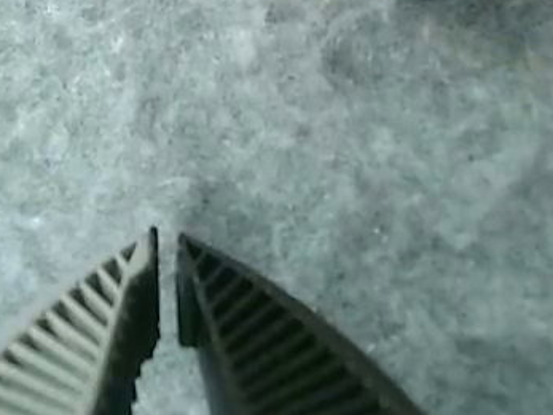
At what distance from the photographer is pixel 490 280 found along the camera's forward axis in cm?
15.1

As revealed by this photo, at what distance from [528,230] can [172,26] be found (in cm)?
9.0

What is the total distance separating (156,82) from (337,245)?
55mm

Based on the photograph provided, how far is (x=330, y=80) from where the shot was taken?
0.161m

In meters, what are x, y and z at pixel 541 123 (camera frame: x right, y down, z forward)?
(0.056, -0.018, 0.156)

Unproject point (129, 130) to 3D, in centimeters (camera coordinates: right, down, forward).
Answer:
(-3.3, -1.8, 16.1)

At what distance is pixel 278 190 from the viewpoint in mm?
156

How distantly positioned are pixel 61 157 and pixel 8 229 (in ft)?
0.064

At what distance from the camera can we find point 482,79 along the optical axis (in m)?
0.159

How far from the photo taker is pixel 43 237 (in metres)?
0.157

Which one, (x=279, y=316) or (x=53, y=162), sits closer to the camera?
(x=279, y=316)

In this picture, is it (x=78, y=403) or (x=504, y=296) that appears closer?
(x=78, y=403)

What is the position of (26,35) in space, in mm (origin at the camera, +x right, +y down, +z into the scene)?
(-60, -41, 167)

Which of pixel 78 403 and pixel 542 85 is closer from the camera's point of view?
pixel 78 403

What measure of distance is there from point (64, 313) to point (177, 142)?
0.195 ft

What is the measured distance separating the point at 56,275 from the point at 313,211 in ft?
0.188

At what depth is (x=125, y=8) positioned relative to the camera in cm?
16.7

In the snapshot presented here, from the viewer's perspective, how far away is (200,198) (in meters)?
0.157

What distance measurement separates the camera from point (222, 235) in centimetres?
15.5

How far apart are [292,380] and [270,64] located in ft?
0.279

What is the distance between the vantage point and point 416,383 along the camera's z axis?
0.148m
